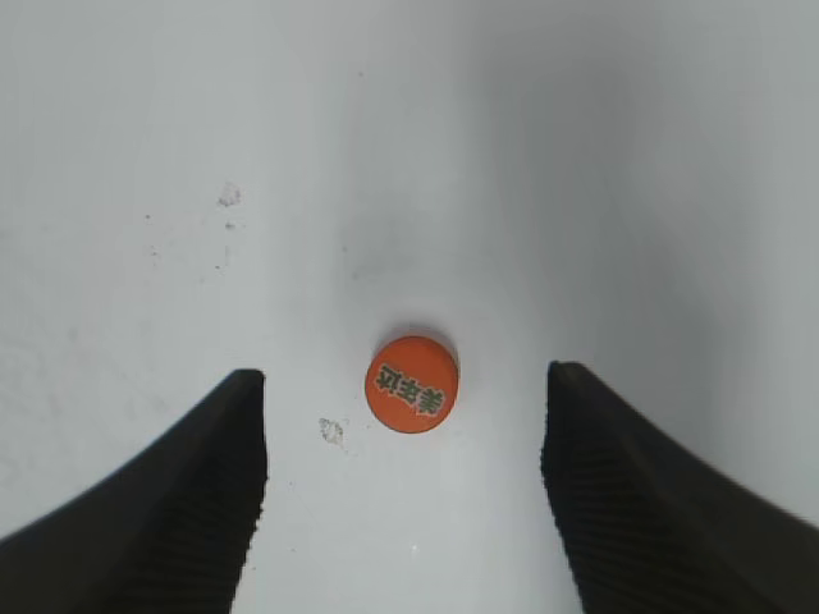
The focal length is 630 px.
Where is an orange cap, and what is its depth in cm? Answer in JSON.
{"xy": [411, 386], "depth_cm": 18.7}
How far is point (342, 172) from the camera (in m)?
0.198
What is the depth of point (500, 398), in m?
0.196
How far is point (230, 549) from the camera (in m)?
0.101
